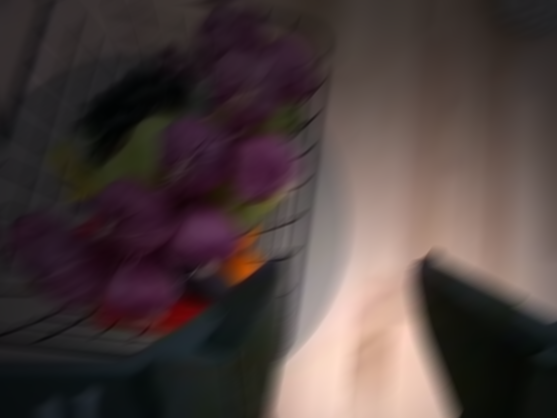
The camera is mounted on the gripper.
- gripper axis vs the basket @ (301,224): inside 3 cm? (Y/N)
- N.
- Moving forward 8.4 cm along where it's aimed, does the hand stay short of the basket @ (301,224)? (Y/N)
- Y.
